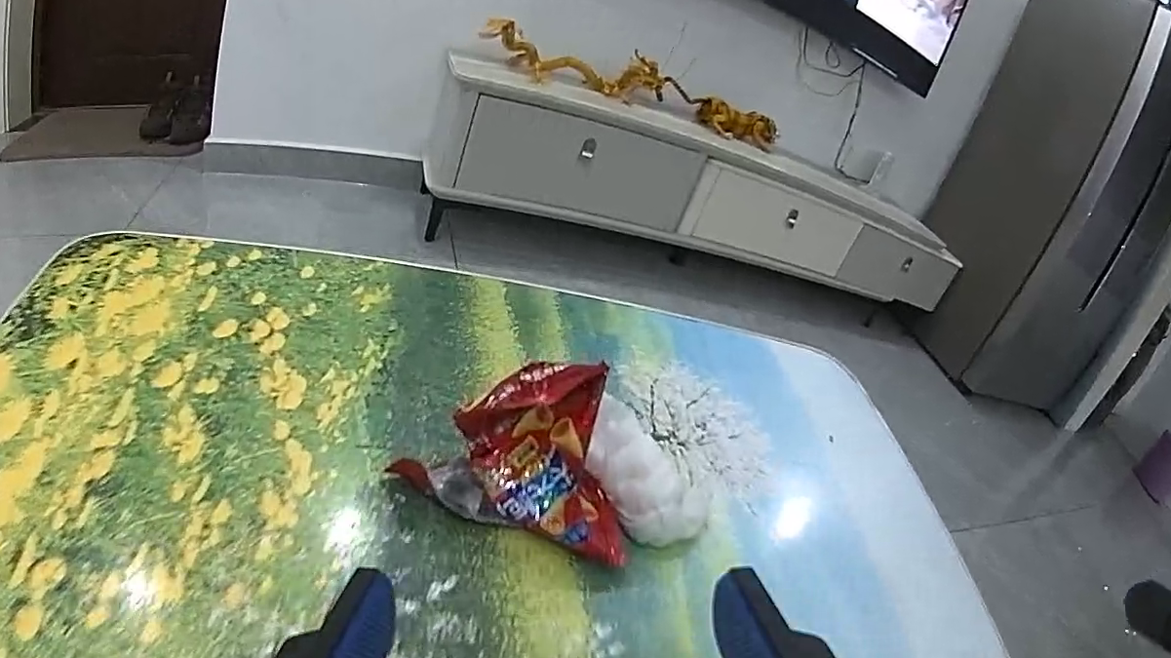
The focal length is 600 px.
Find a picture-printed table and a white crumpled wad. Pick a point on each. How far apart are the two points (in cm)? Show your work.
Picture-printed table: pixel (77, 504), depth ≈ 17.6 cm
White crumpled wad: pixel (647, 480), depth ≈ 24.0 cm
Offset across the image ≈ 22.2 cm
Depth offset = 24.0 − 17.6 = 6.4 cm
Straight-line distance = √(offset across the image² + depth offset²) = √(22.2² + 6.4²) = 23.1 cm
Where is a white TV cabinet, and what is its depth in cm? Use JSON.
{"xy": [662, 182], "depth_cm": 136.5}
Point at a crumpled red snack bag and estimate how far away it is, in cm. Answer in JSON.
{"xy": [540, 460], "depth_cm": 23.5}
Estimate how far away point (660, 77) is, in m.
1.334
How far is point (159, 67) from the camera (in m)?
1.484
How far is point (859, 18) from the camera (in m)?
1.283
